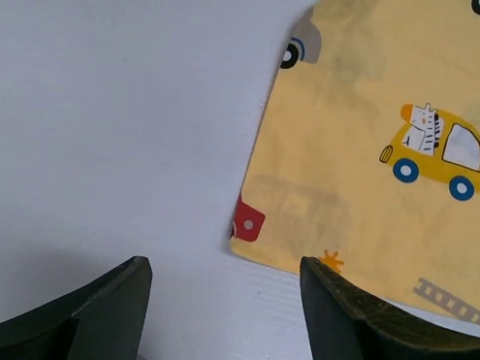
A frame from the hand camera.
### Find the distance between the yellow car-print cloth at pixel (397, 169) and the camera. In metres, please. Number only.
0.277

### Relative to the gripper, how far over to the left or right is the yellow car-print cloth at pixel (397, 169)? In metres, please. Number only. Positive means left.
-0.123

